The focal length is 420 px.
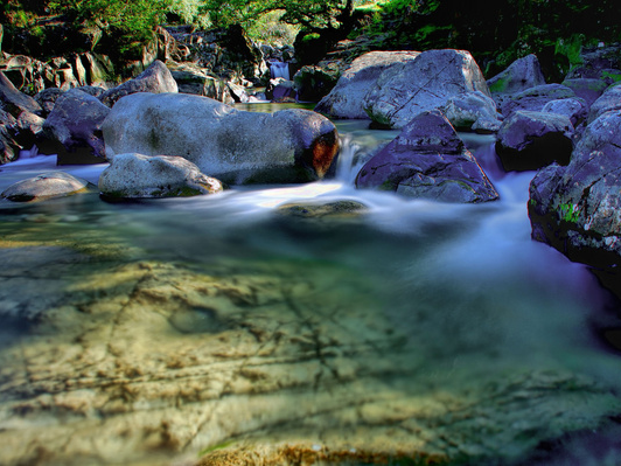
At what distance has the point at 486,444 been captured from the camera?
1.58 meters

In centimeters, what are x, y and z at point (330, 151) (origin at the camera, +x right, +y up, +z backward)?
(32, 128, -656)

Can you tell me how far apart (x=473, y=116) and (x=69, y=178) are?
22.5 feet

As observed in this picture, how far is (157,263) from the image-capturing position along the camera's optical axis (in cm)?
325

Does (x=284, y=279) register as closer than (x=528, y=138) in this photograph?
Yes

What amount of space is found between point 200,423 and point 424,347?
1.19m

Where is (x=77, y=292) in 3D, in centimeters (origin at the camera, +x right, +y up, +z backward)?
(-144, -37, -264)

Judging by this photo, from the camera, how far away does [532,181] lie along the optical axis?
3730mm

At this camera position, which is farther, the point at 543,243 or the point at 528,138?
the point at 528,138

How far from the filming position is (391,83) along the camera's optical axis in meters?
8.96

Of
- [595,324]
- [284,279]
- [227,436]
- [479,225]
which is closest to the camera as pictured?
[227,436]

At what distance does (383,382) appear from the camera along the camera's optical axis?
1.91 metres

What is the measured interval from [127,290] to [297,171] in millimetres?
3991

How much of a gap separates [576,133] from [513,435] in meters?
4.85

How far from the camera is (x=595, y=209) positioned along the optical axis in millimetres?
2895

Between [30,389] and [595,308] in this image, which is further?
[595,308]

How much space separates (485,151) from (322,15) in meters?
18.7

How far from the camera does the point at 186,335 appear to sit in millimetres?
2220

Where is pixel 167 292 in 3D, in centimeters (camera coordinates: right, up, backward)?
(-90, -37, -266)

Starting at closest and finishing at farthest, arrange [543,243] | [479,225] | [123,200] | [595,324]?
1. [595,324]
2. [543,243]
3. [479,225]
4. [123,200]

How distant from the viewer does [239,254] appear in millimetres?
3644

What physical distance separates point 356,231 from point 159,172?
3.01 metres

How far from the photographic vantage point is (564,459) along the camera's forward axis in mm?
1539
